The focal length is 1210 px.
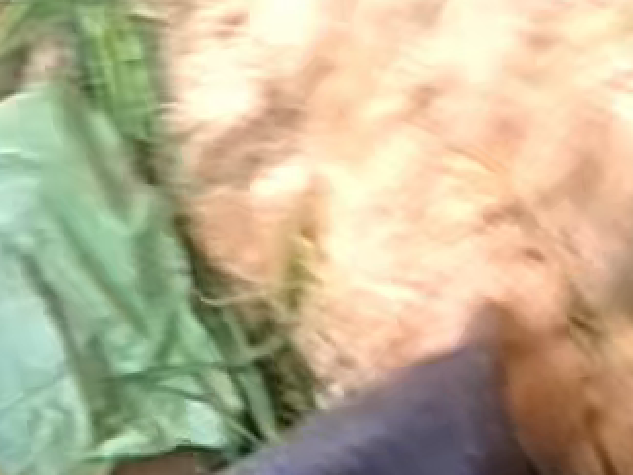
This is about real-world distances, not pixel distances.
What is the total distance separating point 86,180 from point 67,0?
26.1cm

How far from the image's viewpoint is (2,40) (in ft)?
4.525

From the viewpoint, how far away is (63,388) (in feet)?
3.840

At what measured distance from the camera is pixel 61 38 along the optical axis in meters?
1.372

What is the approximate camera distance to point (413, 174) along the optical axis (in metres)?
0.990

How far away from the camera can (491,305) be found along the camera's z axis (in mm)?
916

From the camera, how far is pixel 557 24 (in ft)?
2.626

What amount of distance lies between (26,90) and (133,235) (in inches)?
9.99

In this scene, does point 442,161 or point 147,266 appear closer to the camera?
point 442,161

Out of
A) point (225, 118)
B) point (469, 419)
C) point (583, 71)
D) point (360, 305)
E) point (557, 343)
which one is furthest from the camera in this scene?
point (225, 118)

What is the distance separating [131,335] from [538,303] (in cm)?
47.1

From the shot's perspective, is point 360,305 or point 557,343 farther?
point 360,305

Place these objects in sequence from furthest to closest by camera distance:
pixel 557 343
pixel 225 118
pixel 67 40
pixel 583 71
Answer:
pixel 67 40
pixel 225 118
pixel 557 343
pixel 583 71

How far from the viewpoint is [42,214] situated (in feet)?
4.053

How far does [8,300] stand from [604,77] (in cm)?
68.3

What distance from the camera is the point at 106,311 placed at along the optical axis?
1216mm

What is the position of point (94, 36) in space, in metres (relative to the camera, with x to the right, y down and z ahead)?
(-0.252, -0.229, 1.368)

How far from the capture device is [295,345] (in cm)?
118.5

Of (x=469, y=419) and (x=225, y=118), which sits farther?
(x=225, y=118)

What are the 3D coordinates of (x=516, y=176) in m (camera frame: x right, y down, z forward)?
(0.150, -0.045, 0.930)

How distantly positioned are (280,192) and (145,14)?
1.182 feet

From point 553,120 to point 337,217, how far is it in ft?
0.826

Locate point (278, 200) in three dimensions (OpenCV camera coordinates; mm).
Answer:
(-36, -35, 1148)
